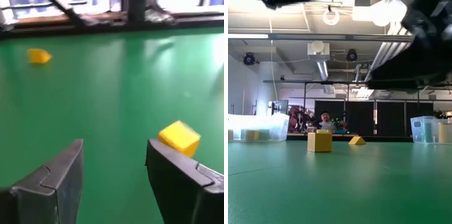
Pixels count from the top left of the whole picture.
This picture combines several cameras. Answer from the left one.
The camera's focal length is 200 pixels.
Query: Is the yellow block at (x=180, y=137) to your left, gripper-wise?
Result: Nope.
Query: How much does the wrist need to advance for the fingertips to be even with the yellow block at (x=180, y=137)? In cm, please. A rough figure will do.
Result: Approximately 8 centimetres.
